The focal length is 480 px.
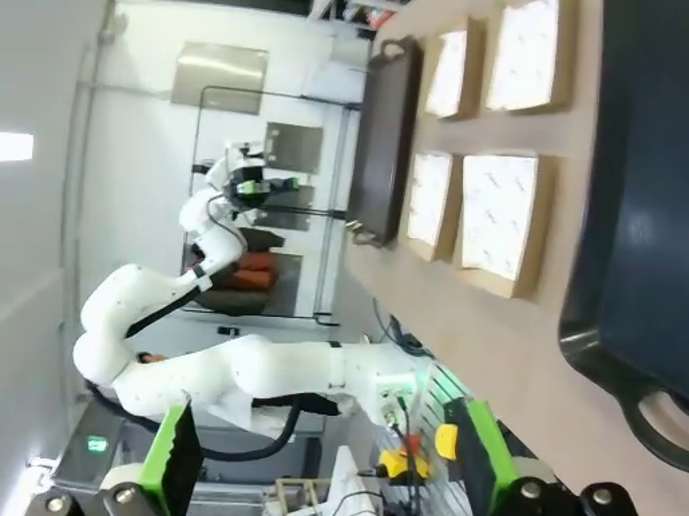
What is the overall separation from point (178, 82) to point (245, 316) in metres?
2.29

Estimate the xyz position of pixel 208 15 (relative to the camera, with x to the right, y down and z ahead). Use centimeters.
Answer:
(-123.5, -227.2, 399.9)

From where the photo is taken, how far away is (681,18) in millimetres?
271

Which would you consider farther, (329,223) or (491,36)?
(329,223)

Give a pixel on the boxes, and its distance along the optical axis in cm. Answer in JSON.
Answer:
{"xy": [502, 213], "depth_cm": 51.3}

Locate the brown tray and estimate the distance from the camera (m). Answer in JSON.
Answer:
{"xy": [384, 120], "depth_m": 0.947}

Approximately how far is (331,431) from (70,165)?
3.34 meters

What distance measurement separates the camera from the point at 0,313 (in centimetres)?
253.9

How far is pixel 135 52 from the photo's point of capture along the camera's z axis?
12.817 ft

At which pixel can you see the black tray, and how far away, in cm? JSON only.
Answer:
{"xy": [676, 106], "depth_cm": 28.7}

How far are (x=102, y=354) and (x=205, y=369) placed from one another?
217 millimetres

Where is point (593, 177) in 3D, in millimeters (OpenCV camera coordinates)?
(199, -66, 349)

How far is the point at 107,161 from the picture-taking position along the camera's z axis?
400.9cm

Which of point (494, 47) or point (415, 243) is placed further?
point (415, 243)

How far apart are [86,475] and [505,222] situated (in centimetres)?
384.4

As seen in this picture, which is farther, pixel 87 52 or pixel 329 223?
pixel 329 223

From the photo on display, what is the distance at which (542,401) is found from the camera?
0.42 m

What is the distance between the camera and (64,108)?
10.803ft

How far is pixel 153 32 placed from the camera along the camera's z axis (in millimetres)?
3912

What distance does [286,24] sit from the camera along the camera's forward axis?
4.17 meters
